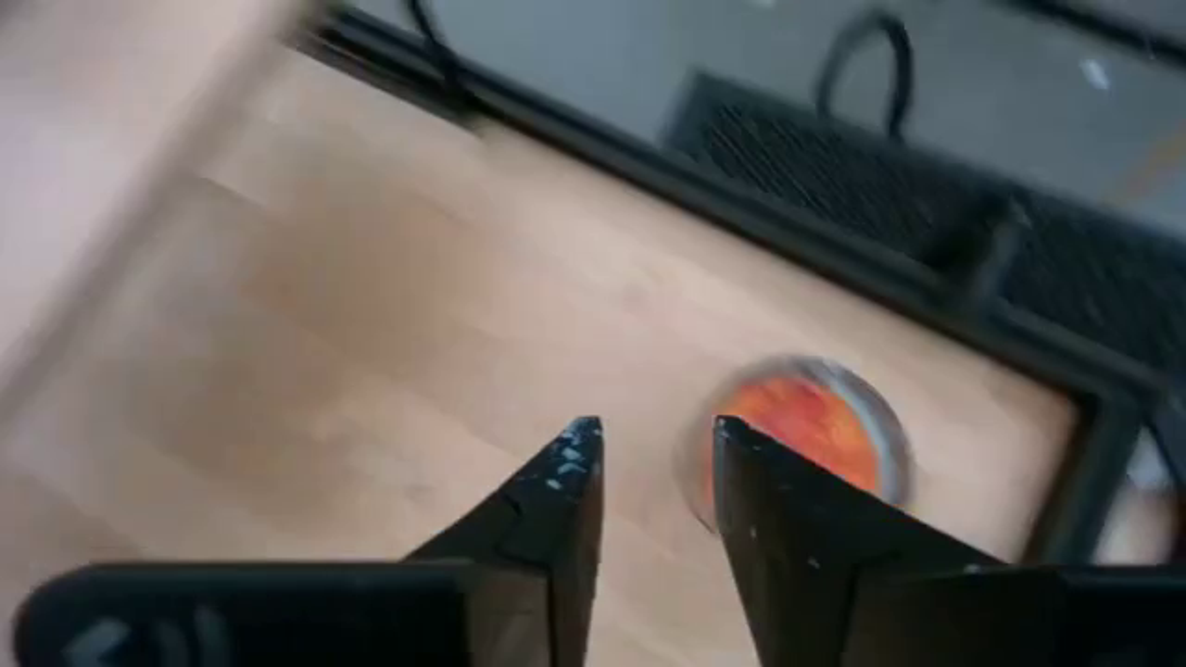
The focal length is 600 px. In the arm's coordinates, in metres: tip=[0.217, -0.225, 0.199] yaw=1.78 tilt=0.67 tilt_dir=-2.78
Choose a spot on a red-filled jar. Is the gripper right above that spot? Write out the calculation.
Red-filled jar: pixel (805, 436)
Going straight down, the gripper lands at: (664, 496)
Gap right in the image ≈ 0.053 m
Gap up in the image ≈ 0.017 m
Image right, in the arm's axes = (cos(yaw), sin(yaw)) = (cos(1.78), sin(1.78)) = (-0.208, 0.978)
Image up, in the arm's axes = (-sin(yaw), cos(yaw)) = (-0.978, -0.208)
Move = gap right × image right + gap up × image up = 0.053 × (-0.208, 0.978) + 0.017 × (-0.978, -0.208) = (-0.028, 0.048) m
New position = tip + move = (0.217, -0.225) + (-0.028, 0.048) = (0.189, -0.177) m
Length of the move = √((-0.028)² + 0.048²) = 0.056 m
Lined up (within 0.02 m)? 0.056 ≥ 0.02, so no
